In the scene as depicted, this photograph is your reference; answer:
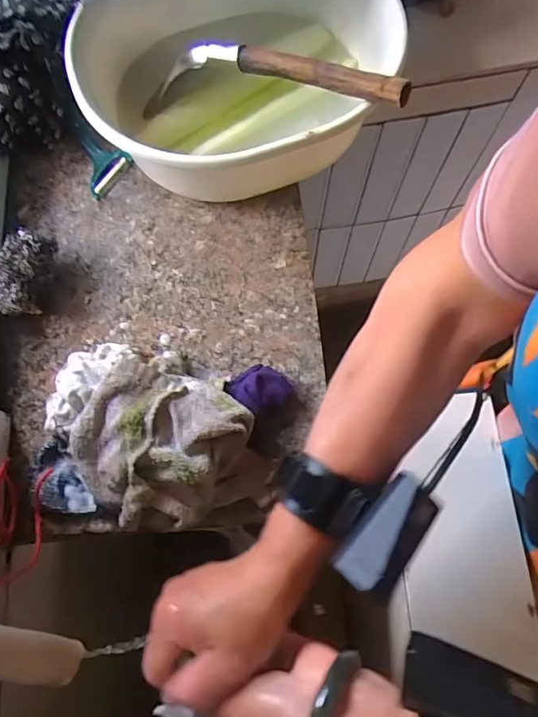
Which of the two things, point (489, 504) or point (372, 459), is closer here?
point (372, 459)

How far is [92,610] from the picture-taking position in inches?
20.77

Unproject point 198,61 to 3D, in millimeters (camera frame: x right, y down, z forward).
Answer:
(-72, -303, 504)

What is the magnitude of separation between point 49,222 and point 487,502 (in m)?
0.535

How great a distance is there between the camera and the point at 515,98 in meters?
0.686

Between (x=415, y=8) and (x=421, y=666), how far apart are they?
713 millimetres

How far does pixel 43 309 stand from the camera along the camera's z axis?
1.650ft

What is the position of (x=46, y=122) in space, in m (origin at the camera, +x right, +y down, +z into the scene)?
(-0.250, -0.265, 0.551)

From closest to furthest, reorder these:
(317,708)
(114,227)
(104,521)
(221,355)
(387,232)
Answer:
(317,708), (104,521), (221,355), (114,227), (387,232)

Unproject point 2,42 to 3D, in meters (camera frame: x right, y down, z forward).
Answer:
(-0.275, -0.326, 0.505)

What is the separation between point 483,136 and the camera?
2.472ft

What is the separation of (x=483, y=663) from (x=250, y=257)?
397 millimetres

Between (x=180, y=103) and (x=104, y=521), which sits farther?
(x=180, y=103)

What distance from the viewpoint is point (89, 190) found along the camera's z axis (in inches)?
21.78

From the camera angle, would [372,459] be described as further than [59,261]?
No

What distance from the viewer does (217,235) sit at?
1.759 ft

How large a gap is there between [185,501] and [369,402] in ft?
0.655

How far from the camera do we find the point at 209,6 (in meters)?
0.551

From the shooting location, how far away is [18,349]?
49.7cm

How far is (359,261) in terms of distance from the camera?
3.390ft

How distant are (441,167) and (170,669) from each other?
781mm

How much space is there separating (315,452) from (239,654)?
124 mm

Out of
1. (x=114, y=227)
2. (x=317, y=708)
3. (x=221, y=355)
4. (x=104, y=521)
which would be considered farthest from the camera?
(x=114, y=227)
